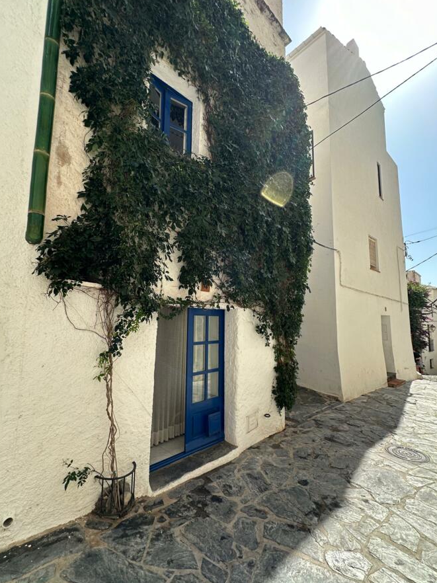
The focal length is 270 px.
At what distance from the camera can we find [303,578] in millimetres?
2267

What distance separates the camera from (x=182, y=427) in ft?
15.8

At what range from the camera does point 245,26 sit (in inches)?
194

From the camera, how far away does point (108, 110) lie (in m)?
3.15

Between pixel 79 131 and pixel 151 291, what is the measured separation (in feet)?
6.58

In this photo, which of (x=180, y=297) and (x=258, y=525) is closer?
(x=258, y=525)

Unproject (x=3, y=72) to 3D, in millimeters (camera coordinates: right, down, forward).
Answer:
(-2079, -2120, 2614)

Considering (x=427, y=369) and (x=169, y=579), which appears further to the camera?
(x=427, y=369)

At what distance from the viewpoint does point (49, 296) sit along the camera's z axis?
8.77 feet

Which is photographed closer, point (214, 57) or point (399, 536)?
point (399, 536)

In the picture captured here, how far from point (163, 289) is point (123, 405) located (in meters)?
1.49

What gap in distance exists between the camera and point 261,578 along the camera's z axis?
227 cm

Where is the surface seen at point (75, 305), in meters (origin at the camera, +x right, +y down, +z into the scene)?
(-1.49, 0.15, 2.82)

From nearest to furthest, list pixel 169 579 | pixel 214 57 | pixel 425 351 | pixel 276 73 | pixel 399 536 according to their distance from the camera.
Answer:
1. pixel 169 579
2. pixel 399 536
3. pixel 214 57
4. pixel 276 73
5. pixel 425 351

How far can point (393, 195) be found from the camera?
12832mm

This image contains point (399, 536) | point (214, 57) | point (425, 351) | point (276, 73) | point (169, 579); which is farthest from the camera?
point (425, 351)

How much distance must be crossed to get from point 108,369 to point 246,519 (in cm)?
221

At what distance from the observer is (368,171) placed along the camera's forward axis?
10835mm

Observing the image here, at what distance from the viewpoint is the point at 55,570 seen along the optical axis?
223 centimetres

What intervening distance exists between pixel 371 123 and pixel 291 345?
11.4 metres

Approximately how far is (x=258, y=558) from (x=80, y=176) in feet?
13.9

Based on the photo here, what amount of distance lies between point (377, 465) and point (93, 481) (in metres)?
3.99

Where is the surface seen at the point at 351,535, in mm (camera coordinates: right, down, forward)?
(1342, 2468, 2745)
